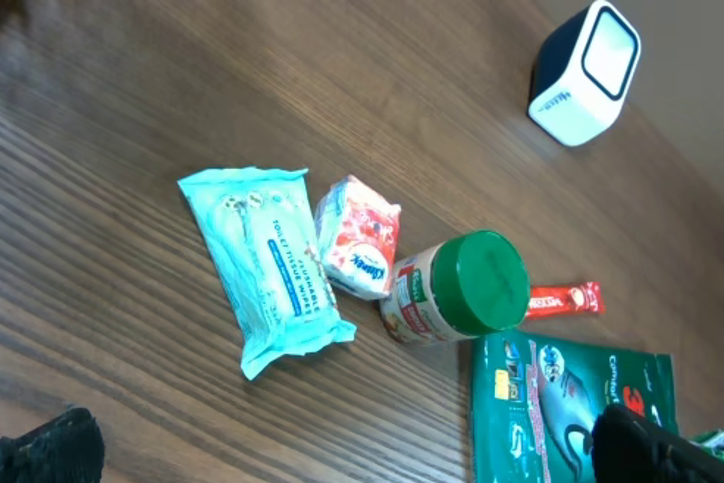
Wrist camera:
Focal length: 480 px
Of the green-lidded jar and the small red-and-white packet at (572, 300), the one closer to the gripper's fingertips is the green-lidded jar.
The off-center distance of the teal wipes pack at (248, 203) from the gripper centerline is 6.0 cm left.
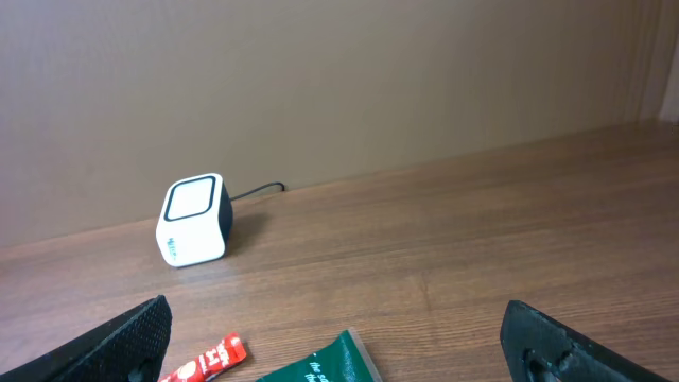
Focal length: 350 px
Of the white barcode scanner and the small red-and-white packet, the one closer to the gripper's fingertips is the small red-and-white packet.
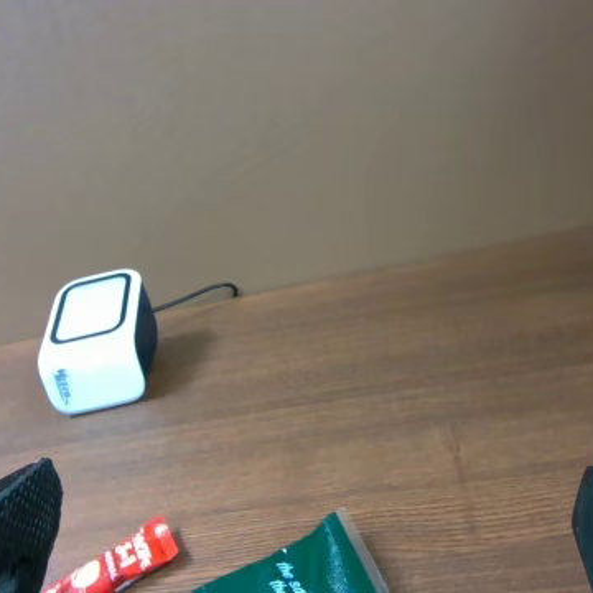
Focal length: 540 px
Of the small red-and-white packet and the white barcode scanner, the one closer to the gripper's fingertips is the small red-and-white packet.
